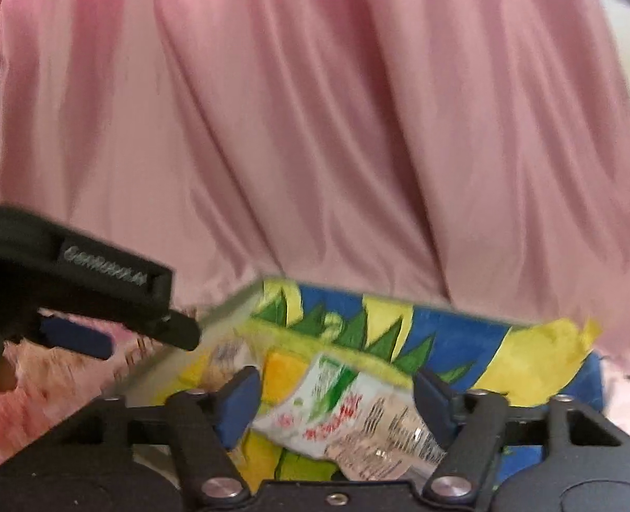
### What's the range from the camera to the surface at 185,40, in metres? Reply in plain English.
From the viewpoint of this photo, the surface at 185,40 is 0.412 m away.

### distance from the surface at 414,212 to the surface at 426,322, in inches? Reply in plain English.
Between the surface at 414,212 and the surface at 426,322, the distance is 6.6 in.

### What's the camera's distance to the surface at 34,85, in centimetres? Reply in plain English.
The surface at 34,85 lies at roughly 41.1 cm from the camera.

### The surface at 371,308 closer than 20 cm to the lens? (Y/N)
N

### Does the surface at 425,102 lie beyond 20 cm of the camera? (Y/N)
Y

